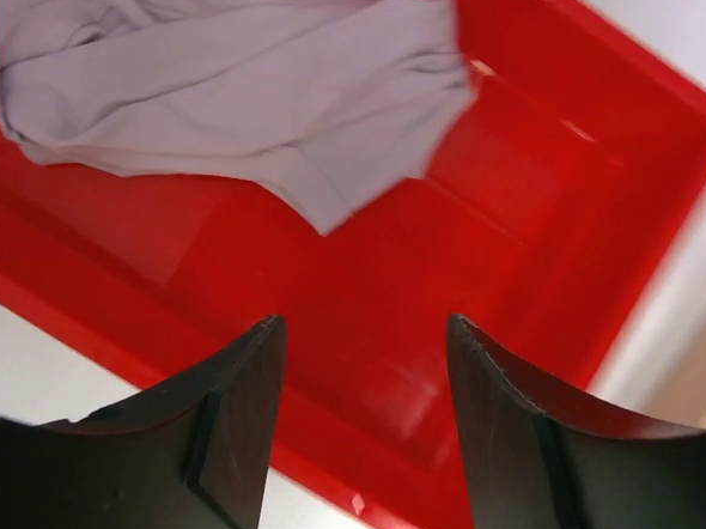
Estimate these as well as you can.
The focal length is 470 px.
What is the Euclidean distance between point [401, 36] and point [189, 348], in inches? Close to 8.6 in.
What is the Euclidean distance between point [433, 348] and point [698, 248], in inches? Close to 8.2 in.
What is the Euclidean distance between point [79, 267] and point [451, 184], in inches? Close to 9.4 in.
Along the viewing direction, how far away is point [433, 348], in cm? About 31.0 cm from the camera.
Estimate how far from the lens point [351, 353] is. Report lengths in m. Somewhere near 0.306 m.
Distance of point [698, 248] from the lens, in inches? Point [698, 248] sits about 13.0 in away.
